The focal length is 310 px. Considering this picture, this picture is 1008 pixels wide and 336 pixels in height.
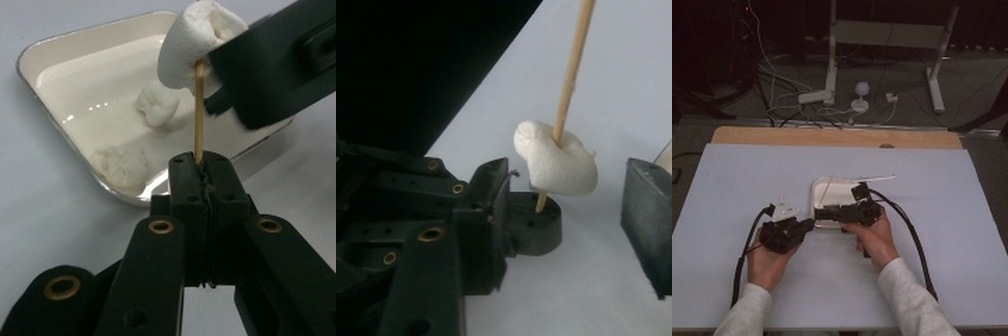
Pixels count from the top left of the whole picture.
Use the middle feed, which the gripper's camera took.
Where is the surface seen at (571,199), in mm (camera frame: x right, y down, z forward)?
(49, 22, 213)

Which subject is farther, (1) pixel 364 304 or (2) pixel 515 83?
(2) pixel 515 83

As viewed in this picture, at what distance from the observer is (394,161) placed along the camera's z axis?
0.155 meters

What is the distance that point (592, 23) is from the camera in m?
0.304

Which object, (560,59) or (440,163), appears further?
(560,59)

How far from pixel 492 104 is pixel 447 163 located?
0.304ft

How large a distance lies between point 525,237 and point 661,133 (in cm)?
12.1

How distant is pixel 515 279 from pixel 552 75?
20.4cm

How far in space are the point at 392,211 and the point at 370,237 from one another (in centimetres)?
2.4

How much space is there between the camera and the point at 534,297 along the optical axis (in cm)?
19.8

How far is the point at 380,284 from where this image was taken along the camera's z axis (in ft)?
0.216

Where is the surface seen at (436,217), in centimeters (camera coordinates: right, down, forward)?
(-3.2, 2.4, 15.1)

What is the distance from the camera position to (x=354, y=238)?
0.133 meters

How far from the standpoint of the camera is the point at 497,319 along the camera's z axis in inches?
8.36

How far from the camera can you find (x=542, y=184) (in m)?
0.097

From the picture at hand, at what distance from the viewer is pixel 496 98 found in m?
0.379

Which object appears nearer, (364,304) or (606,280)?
(364,304)
